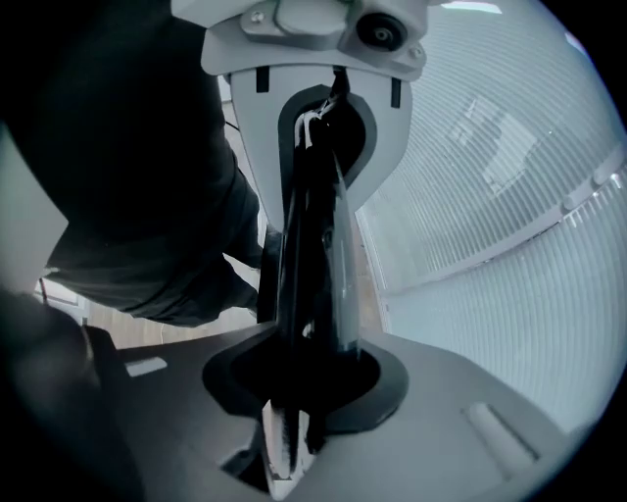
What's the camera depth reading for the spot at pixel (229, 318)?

33.8 in

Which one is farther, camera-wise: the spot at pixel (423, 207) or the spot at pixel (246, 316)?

the spot at pixel (246, 316)

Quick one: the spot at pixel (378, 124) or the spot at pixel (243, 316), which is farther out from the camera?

the spot at pixel (243, 316)

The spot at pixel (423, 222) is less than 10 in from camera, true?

no

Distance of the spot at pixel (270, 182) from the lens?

2.9 in

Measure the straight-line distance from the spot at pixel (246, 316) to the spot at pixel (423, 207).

46.6 in

